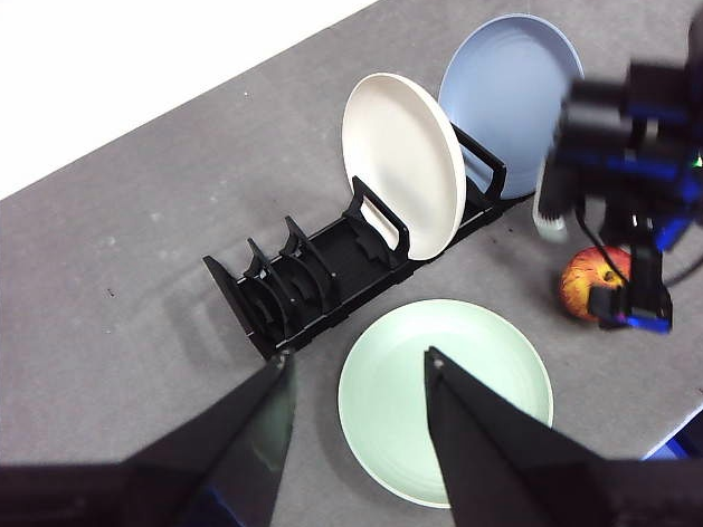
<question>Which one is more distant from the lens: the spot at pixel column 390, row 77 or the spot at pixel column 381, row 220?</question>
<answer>the spot at pixel column 381, row 220</answer>
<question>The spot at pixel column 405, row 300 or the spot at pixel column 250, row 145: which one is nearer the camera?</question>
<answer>the spot at pixel column 405, row 300</answer>
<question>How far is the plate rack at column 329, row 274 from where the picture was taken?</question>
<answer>52.9 cm</answer>
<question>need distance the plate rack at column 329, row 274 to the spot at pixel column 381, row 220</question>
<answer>10.8 cm</answer>
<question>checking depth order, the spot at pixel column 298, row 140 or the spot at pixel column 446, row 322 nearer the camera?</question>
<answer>the spot at pixel column 446, row 322</answer>
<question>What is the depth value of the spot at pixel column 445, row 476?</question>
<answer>11.1 cm</answer>
